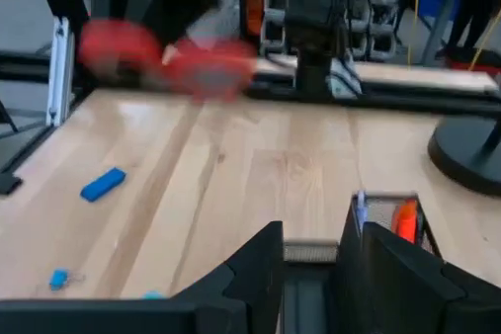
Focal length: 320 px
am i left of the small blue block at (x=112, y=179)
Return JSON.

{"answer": false}

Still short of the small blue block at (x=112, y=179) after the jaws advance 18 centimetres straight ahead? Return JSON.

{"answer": true}

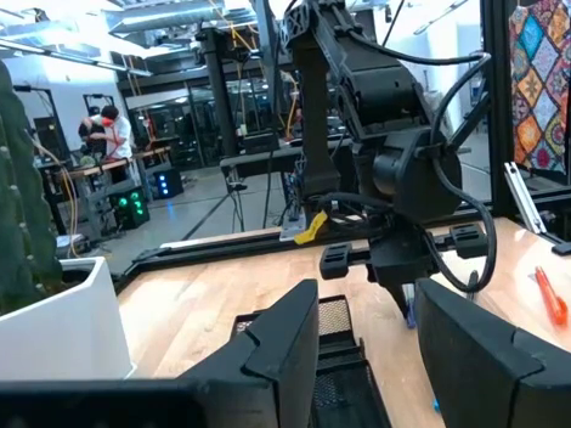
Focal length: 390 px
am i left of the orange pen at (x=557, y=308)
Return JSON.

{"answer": true}

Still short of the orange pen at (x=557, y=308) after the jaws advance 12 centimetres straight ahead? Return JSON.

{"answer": true}

